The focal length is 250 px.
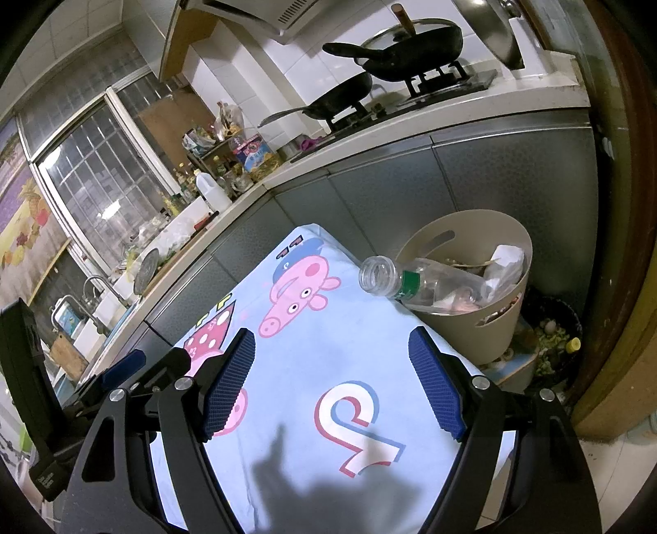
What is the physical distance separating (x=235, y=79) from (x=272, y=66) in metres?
0.229

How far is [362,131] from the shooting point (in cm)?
59.6

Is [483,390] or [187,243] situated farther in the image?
[187,243]

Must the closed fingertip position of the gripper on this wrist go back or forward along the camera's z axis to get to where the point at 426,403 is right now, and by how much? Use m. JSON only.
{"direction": "forward", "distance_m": 0.064}

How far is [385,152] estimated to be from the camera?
568 millimetres

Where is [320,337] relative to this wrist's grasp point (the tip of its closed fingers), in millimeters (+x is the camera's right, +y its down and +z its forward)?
(-15, 53, 195)

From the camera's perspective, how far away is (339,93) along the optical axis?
69.1 centimetres

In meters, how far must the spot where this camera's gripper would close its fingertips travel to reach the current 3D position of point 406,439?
0.139

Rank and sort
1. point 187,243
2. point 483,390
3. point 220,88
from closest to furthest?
point 483,390, point 187,243, point 220,88

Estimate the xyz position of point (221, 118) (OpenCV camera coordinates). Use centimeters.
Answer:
(-64.7, -88.4, 120.3)

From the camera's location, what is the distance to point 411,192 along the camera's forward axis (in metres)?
0.609

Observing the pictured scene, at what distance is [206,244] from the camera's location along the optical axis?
90.0cm

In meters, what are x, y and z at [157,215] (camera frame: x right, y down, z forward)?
(-1.063, -0.326, 1.260)

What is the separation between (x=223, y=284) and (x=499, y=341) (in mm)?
941

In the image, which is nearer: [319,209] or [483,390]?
[483,390]

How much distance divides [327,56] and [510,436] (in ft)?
4.452

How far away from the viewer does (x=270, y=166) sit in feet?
3.910

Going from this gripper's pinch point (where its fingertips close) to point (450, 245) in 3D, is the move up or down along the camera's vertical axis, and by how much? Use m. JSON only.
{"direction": "up", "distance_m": 0.078}

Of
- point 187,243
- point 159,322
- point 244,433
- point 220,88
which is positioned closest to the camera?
point 244,433

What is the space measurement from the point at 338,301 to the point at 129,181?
5.655ft

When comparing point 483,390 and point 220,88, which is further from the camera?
point 220,88

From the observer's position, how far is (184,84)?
47.84 inches

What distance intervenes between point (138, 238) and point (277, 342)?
1323 mm

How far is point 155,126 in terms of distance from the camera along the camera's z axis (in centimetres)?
115.0

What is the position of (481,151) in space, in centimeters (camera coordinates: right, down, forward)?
(30.0, -23.5, 40.3)

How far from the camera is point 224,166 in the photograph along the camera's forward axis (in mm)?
1271

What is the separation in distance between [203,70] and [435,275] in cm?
163.8
